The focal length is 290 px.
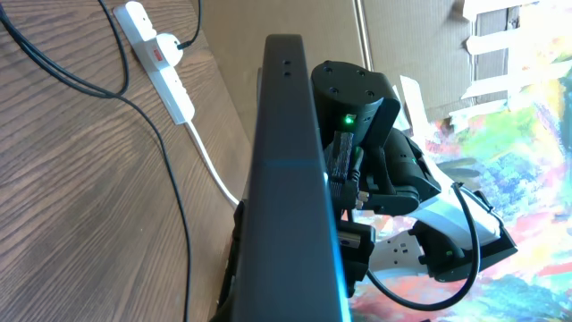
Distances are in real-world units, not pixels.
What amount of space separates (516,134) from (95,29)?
1.240 m

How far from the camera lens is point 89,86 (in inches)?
13.77

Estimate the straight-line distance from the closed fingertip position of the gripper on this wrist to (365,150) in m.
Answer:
0.178

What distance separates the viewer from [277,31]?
81.2 cm

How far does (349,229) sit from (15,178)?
0.925 feet

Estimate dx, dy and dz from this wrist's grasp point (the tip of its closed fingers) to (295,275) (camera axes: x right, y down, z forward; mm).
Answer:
(2, -15, -48)

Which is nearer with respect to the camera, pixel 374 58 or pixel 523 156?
pixel 374 58

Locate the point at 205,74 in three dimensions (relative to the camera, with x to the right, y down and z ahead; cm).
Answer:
(-21.0, -22.3, 74.3)

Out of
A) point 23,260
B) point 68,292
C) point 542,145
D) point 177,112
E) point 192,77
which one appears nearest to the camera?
point 23,260

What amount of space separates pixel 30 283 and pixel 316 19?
799 millimetres

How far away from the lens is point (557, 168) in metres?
1.086

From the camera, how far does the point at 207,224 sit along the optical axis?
0.556m

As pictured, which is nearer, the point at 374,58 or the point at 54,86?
the point at 54,86

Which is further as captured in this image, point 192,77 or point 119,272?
point 192,77

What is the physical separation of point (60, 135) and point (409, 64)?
87.2 centimetres

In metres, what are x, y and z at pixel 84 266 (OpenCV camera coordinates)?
(-0.202, 0.104, 0.287)

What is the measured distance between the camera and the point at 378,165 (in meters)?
0.259

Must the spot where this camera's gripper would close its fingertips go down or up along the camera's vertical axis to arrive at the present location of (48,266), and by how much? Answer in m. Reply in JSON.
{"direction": "down", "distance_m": 0.059}

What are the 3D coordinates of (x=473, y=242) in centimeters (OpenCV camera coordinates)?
(23.6, 10.3, 36.4)

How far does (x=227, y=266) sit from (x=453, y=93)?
0.854 m

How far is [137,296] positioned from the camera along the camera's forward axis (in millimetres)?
342

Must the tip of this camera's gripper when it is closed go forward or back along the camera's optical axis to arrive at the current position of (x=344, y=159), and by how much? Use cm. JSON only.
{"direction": "forward", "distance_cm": 6.6}

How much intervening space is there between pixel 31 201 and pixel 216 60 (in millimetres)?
690

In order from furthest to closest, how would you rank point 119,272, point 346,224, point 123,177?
point 123,177 → point 119,272 → point 346,224

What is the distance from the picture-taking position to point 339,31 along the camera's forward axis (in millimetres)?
813

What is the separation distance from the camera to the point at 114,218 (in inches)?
13.38

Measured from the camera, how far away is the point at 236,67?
86.8cm
